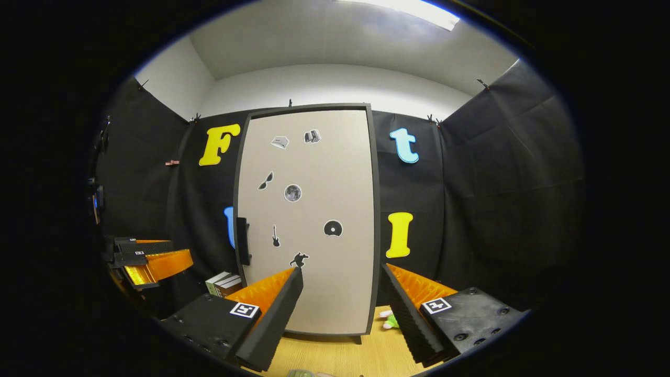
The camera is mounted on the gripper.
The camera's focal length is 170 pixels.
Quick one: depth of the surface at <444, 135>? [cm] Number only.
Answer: 80.3
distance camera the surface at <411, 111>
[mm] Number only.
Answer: 942
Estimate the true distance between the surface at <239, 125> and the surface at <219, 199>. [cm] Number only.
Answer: 48.1
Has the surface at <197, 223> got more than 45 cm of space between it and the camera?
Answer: Yes
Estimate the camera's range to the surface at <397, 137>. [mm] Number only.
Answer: 831
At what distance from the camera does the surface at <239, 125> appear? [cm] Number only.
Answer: 77.6
